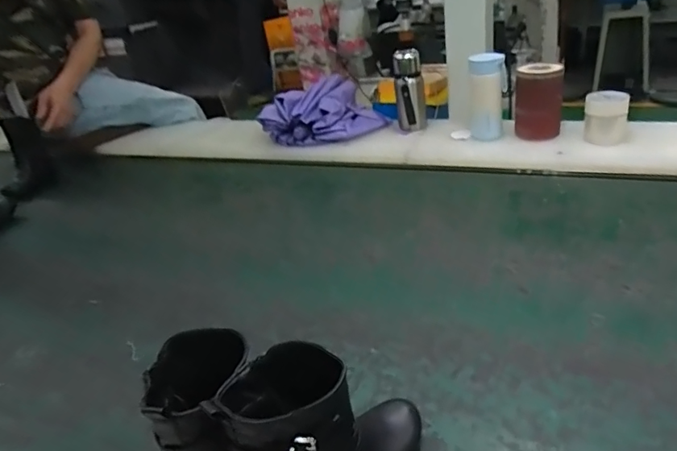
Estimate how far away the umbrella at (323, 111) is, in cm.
125.9
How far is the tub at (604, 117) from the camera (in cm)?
105.8
